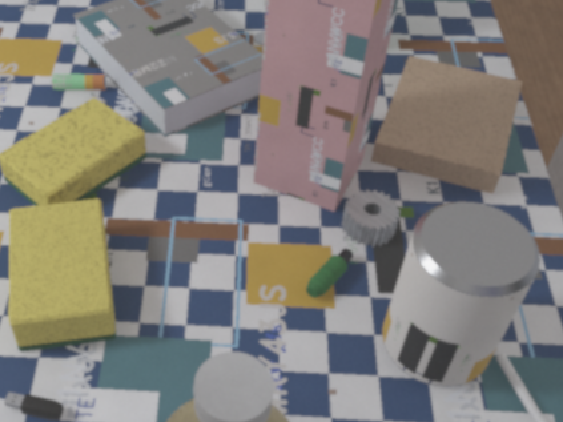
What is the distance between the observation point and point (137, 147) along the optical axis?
0.638 m

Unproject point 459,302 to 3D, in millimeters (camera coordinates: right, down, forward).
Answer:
(103, 54, 458)

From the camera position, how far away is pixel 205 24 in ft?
2.436

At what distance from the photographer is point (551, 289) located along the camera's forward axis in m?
0.594

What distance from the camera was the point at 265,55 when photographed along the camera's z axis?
0.551 m

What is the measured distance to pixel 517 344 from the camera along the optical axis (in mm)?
558

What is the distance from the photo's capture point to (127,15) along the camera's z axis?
0.745 meters

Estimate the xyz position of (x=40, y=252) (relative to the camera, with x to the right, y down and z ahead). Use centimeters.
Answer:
(-17.3, 2.9, 53.1)

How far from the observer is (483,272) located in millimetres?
456

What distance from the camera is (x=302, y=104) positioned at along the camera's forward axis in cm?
56.8

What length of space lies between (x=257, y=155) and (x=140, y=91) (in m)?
0.139

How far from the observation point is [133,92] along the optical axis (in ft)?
2.291

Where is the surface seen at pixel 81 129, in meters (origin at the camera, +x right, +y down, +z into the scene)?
(-0.168, -0.069, 0.632)
